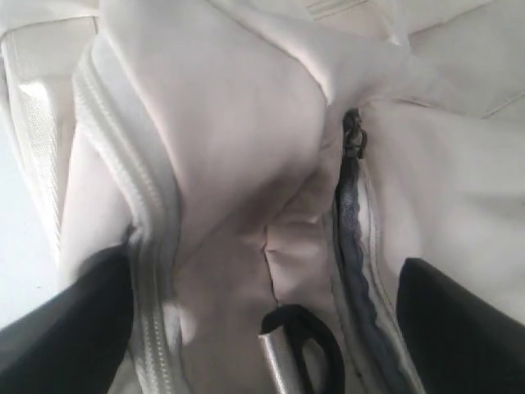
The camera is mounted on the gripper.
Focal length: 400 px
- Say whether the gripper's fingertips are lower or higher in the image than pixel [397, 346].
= Higher.
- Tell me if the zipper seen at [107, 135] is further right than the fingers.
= No.
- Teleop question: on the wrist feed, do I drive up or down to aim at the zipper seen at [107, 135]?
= up
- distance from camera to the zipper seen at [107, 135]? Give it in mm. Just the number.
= 105
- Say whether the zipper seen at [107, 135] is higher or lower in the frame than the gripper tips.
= Higher.
